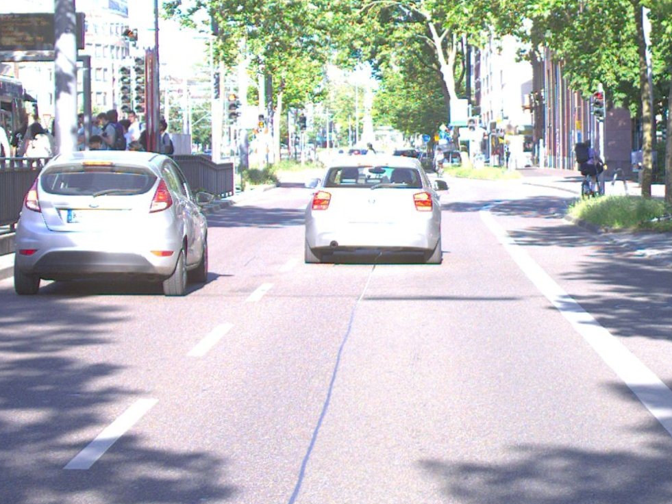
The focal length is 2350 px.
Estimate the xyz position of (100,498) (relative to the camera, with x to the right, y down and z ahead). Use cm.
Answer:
(-102, 106, 1031)

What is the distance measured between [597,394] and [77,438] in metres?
3.95

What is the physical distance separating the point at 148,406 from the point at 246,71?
213 feet

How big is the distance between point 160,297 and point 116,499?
13.1 m

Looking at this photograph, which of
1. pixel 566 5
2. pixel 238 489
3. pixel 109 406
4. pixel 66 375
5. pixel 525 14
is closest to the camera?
pixel 238 489

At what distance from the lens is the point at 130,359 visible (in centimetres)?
1681

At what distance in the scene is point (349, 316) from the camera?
20.9 m

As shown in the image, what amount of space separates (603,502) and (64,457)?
2818 millimetres

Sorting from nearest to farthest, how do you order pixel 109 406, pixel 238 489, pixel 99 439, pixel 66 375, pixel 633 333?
pixel 238 489 → pixel 99 439 → pixel 109 406 → pixel 66 375 → pixel 633 333

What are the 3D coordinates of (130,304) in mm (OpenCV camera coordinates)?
(-1929, 490, 22164)

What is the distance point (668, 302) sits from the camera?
23.4m

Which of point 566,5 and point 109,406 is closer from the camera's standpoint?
point 109,406

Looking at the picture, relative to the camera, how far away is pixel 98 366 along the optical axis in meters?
16.2

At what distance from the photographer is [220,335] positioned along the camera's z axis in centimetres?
1894

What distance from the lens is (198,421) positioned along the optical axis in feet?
43.0

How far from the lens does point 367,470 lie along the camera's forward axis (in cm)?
1124

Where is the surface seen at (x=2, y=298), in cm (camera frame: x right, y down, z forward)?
(-321, 45, 2284)

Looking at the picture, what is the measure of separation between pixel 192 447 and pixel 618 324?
8915 mm

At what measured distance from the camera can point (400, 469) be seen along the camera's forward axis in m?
11.2

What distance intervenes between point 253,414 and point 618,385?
279cm

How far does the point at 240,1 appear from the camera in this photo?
249 ft

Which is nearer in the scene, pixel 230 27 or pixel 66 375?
pixel 66 375

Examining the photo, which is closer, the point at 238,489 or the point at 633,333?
the point at 238,489
